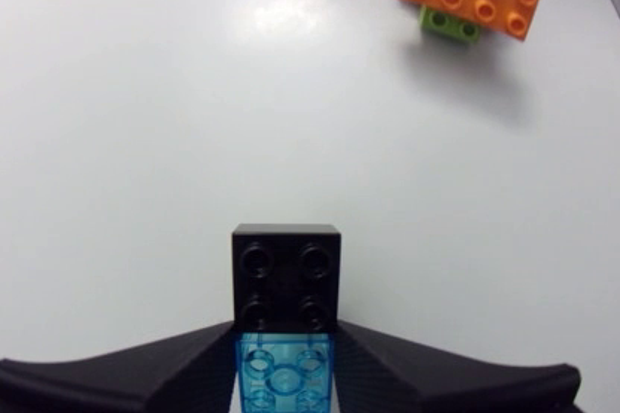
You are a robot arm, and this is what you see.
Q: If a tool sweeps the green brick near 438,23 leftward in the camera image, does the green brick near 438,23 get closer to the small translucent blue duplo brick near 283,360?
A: Yes.
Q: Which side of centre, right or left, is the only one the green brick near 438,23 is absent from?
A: Left.
